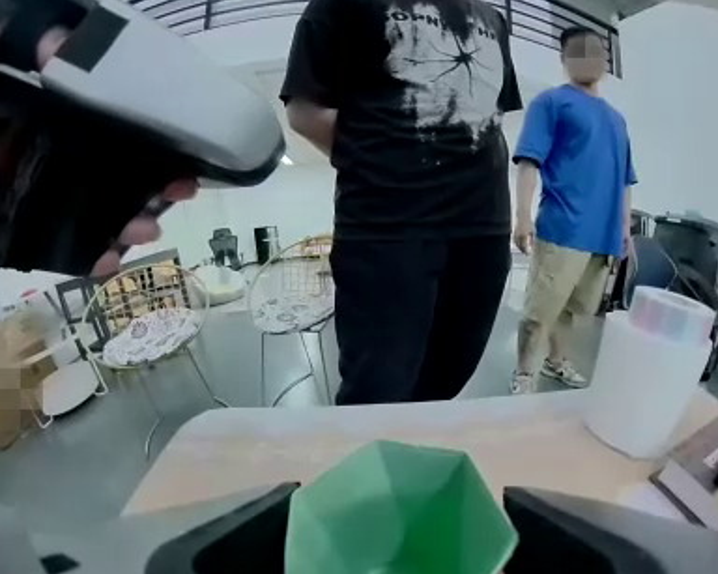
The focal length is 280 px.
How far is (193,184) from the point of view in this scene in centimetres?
11.2

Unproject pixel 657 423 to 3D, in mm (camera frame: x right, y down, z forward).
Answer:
(230, 96, 129)

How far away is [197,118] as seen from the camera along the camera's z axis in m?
0.078

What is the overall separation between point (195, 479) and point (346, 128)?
0.531 m

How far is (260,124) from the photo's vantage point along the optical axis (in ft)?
0.295

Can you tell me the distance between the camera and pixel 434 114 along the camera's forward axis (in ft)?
1.429

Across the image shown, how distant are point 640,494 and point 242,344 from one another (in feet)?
7.791

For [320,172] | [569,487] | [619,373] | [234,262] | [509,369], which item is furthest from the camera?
[320,172]

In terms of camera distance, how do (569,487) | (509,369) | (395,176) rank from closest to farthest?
(569,487) → (395,176) → (509,369)

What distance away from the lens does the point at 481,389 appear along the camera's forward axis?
4.363 feet

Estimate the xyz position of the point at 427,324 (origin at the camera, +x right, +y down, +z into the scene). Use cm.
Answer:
(12.7, 6.9, 51.4)

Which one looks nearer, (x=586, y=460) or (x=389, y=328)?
(x=586, y=460)

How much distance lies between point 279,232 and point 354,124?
5.965 metres

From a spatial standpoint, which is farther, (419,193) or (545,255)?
(545,255)

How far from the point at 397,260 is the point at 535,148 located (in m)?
0.802

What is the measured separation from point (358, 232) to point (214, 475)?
1.320 feet

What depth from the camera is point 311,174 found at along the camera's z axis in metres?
5.849

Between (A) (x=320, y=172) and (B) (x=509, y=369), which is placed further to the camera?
(A) (x=320, y=172)

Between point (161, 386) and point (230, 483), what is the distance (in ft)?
6.571

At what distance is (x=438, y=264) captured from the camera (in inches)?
19.34

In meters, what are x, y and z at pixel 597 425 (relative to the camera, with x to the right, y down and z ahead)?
(0.207, 0.114, 0.173)

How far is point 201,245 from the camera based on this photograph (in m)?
5.189

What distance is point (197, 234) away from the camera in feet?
16.833
